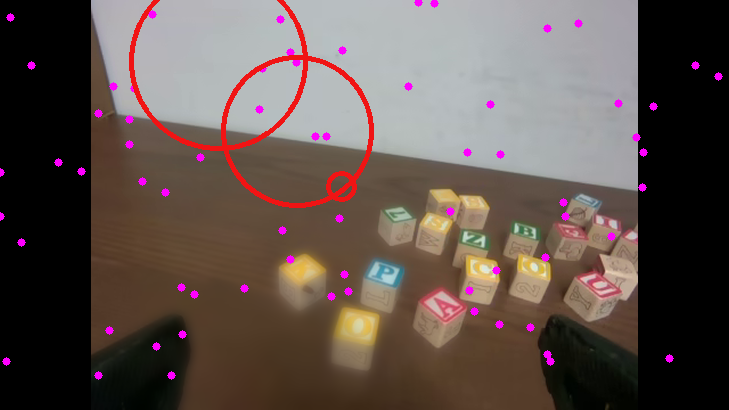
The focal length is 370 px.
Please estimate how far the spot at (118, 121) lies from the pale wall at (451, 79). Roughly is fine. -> 572 millimeters
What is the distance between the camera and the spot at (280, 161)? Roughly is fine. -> 563 millimeters
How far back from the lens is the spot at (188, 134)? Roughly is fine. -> 618 millimeters
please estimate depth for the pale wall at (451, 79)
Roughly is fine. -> 556 millimeters
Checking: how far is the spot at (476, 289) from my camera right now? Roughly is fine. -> 335 millimeters
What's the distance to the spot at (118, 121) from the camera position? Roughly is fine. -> 644 millimeters
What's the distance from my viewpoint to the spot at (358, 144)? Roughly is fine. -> 630 millimeters
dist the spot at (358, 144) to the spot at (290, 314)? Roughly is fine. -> 378 millimeters
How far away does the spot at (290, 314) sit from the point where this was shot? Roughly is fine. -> 311 millimeters
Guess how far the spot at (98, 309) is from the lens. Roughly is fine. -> 295 millimeters
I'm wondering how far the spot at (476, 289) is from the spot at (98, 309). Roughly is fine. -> 320 millimeters
